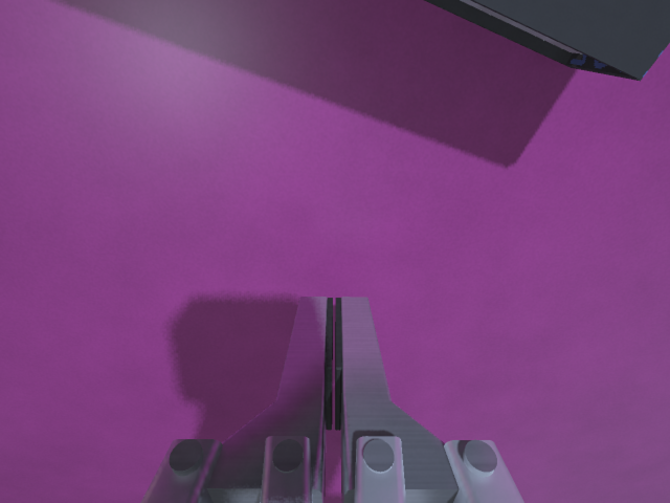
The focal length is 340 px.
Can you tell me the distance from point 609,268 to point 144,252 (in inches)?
5.11

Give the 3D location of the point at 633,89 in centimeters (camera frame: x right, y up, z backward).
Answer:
(6.2, 3.3, -6.9)

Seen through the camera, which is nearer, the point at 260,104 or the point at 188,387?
the point at 260,104

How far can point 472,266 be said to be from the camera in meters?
0.095

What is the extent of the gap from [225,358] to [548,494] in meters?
0.194

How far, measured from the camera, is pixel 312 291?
0.325 ft

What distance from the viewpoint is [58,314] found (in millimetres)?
103

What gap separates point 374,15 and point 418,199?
0.039 metres

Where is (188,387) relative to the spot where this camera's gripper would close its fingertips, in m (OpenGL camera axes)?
(-0.054, -0.029, -0.034)

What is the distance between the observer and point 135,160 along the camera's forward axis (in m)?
0.076

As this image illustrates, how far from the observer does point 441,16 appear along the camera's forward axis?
6.2 cm

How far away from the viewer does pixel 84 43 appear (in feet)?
0.208

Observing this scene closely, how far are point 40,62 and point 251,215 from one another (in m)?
0.049

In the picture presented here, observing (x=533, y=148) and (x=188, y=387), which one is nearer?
(x=533, y=148)

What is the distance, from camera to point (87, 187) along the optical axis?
0.261 ft

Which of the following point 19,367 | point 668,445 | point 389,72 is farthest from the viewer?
point 668,445

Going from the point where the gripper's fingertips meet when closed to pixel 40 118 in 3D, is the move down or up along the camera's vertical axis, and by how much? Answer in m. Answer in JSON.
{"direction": "up", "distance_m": 0.049}

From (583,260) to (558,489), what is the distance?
0.528 feet

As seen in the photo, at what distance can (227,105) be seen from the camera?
0.070m

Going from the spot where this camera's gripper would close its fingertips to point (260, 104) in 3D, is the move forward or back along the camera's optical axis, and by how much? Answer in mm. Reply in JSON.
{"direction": "back", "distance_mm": 20}

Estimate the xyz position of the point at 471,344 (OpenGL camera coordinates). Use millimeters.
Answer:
(46, -31, -113)

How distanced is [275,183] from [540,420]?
146mm

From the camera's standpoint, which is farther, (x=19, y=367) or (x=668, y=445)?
(x=668, y=445)

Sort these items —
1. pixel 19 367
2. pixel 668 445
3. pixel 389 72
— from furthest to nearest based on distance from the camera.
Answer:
pixel 668 445 > pixel 19 367 > pixel 389 72

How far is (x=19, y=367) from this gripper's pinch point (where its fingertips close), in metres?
0.114

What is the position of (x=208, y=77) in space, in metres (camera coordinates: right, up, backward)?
(-0.025, 0.035, -0.067)

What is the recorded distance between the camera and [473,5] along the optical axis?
5.9cm
